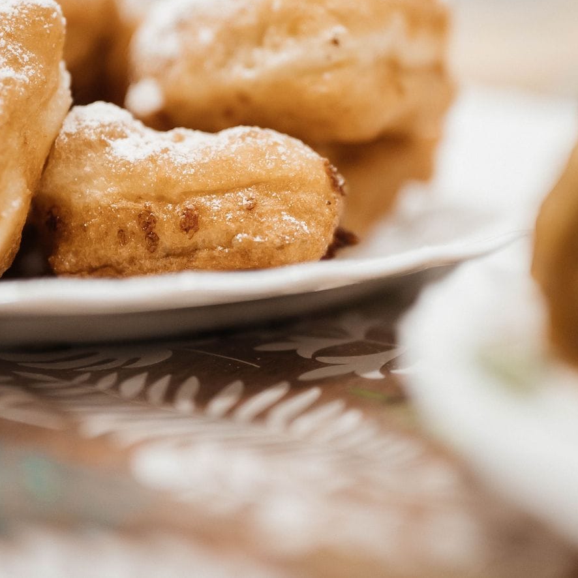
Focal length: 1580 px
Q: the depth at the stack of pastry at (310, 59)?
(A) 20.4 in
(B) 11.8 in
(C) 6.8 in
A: (B) 11.8 in
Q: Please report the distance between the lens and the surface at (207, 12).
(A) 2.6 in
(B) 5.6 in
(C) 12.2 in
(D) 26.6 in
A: (C) 12.2 in
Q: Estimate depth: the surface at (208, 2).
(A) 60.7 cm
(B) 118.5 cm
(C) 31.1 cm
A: (C) 31.1 cm
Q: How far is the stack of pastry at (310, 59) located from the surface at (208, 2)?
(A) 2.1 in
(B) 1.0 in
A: (B) 1.0 in
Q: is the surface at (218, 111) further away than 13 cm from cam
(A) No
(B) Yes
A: (B) Yes
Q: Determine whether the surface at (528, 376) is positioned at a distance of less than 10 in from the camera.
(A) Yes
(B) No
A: (A) Yes
